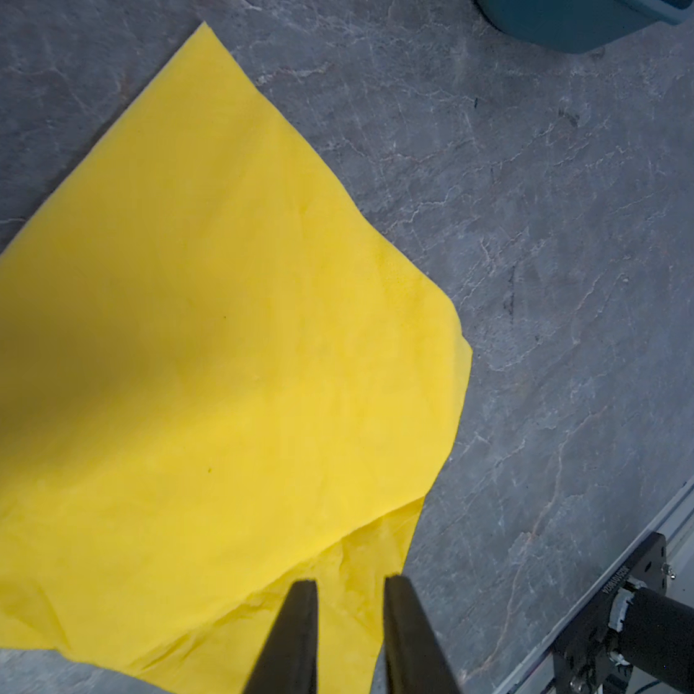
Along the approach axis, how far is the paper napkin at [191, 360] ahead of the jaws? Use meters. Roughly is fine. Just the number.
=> 0.08
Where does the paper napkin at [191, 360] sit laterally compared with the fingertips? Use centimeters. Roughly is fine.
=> 6 to the left
